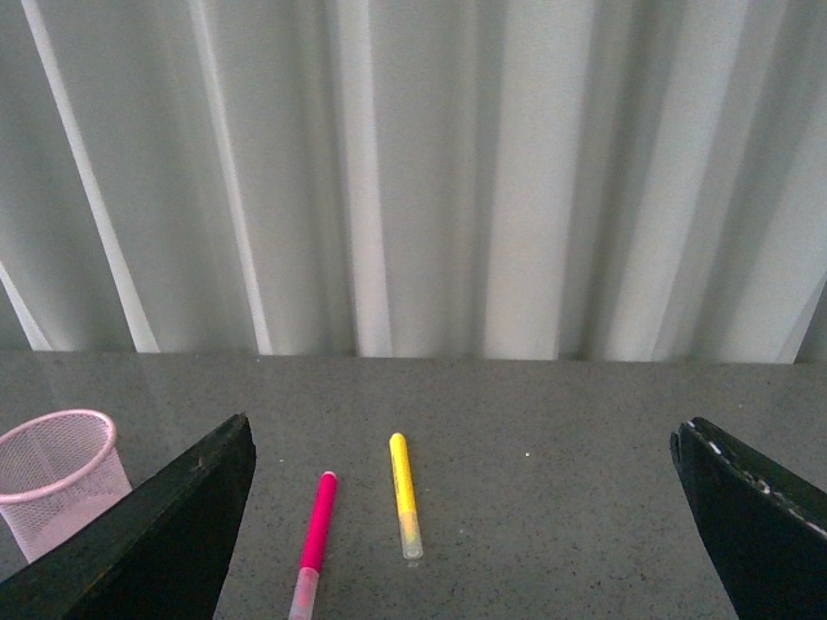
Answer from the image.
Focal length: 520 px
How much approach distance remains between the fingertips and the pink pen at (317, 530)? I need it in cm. 19.6 cm
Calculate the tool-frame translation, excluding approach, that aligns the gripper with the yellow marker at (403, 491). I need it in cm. 1.7 cm to the left, 28.4 cm down
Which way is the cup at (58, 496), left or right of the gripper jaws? Left
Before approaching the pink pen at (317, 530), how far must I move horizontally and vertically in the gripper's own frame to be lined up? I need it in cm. 8.7 cm to the left, 28.7 cm down
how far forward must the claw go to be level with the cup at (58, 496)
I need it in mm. 161 mm
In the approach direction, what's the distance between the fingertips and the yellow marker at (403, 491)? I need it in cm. 23.3 cm
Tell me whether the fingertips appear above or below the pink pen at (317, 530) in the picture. Above
